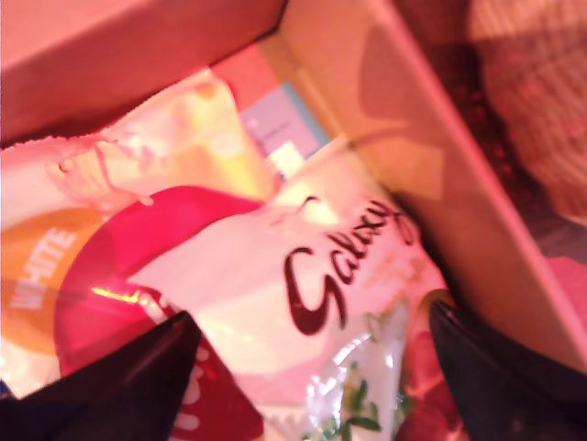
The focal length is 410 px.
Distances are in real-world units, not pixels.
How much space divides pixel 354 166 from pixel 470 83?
78 mm

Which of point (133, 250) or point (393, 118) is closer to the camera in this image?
point (133, 250)

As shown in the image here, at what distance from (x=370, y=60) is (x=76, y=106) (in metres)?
0.096

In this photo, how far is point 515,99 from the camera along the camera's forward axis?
0.172 m

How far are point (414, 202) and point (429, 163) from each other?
0.027 meters

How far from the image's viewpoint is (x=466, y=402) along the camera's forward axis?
0.358 ft

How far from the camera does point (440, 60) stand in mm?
201

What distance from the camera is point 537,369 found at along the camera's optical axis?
8.7 cm

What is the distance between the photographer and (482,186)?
0.131 meters

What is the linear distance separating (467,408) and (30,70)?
140mm

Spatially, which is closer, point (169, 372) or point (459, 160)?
point (169, 372)

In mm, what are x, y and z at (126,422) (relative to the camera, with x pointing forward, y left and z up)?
(90, 37, -42)

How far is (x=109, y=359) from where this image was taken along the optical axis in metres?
0.096

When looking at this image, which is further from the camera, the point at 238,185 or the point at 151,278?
the point at 238,185

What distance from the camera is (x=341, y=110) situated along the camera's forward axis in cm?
17.3

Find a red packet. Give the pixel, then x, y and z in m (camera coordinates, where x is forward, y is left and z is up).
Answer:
[129,266], at (0.116, 0.047, -0.011)

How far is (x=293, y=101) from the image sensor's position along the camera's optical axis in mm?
179

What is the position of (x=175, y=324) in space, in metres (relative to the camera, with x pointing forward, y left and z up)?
(0.116, 0.035, -0.028)

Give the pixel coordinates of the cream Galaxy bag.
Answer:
[321, 304]
